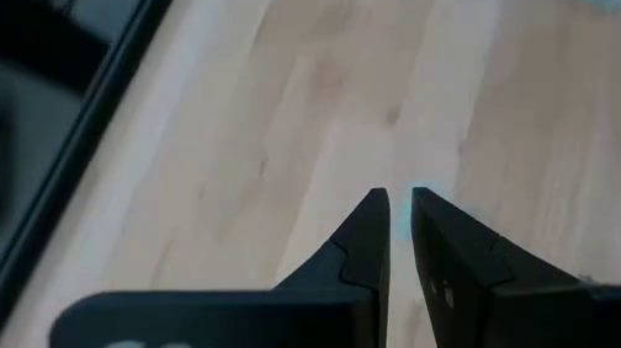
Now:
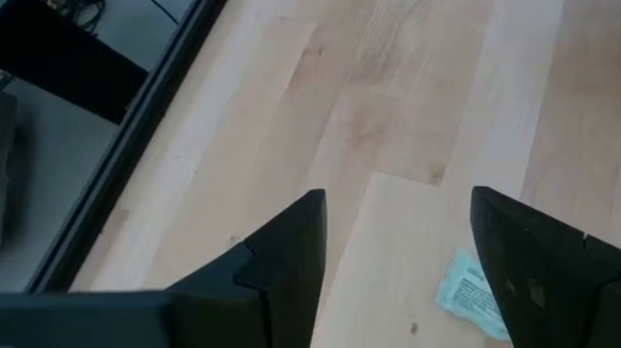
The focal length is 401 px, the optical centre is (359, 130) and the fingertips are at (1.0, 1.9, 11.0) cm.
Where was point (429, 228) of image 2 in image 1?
[384, 165]
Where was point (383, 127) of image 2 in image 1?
[343, 75]
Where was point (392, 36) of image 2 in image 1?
out of view
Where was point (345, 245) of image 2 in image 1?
[308, 184]
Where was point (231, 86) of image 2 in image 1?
[196, 47]
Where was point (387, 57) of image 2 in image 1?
[347, 7]
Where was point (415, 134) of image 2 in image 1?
[372, 80]
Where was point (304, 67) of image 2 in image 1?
[269, 20]
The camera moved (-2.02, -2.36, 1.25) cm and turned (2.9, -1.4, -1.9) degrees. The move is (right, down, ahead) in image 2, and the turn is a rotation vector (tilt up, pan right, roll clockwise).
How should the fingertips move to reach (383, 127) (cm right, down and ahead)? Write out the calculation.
Match in image 1: (343, 75)
Lens distortion: small
Without the rotation = (343, 75) rotated by (-2.9, 1.4, 1.9) degrees = (354, 95)
Shift in y = 95 - 127 = -32 px
Pixels from centre = 95 - 130 = -35 px
Depth = (focal length · move down - pixels from centre · move ahead) / shift = (401 · (-2.36) - (-35) · 1.25) / (-32) = (-946.36 - (-43.75)) / (-32) = -902.61 / (-32) = 28.2 cm
Right of the camera = (x - centre x) · depth / focal length = (383 - 359) · 28.2 / 401 = 1.7 cm
Down from the camera = (y - centre y) · depth / focal length = (127 - 130) · 28.2 / 401 = -0.2 cm
From the fingertips = (right, down, depth) - fingertips = (1.7, -0.2, 28.2) - (1.0, 1.9, 11.0) = (0.7, -2.1, 17.2) cm
Between the fingers? no
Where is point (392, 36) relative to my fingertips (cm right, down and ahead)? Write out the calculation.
Match in image 1: out of view, so can't triangulate
Estimated depth ≈ 30.6 cm
Right of the camera = (x - centre x) · depth / focal length = (392 - 359) · 30.6 / 401 = 2.5 cm
Down from the camera = (y - centre y) · depth / focal length = (36 - 130) · 30.6 / 401 = -7.2 cm
From the fingertips = (right, down, depth) - fingertips = (2.5, -7.2, 30.6) - (1.0, 1.9, 11.0) = (1.5, -9.1, 19.6) cm
Between the fingers? no
